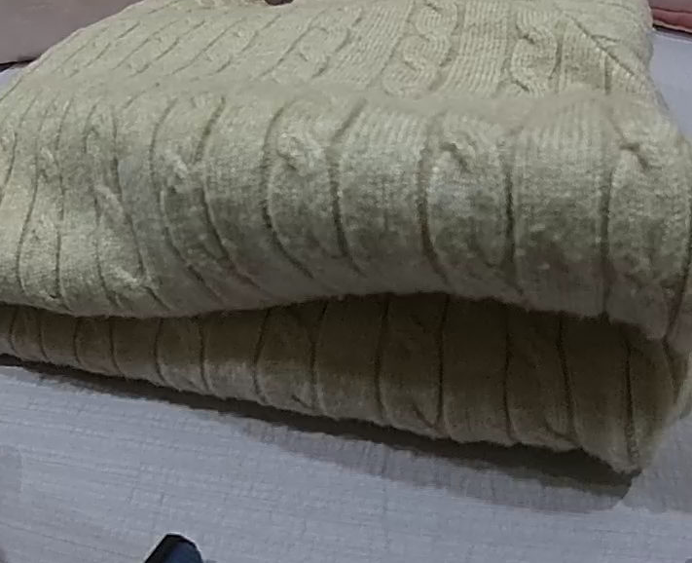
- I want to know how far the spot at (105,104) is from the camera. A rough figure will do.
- About 13 cm
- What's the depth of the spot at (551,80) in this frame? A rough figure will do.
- About 11 cm
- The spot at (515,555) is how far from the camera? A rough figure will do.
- About 10 cm
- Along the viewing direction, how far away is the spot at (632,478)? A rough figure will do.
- About 11 cm
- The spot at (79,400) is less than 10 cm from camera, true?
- No
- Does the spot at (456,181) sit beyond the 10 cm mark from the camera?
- No
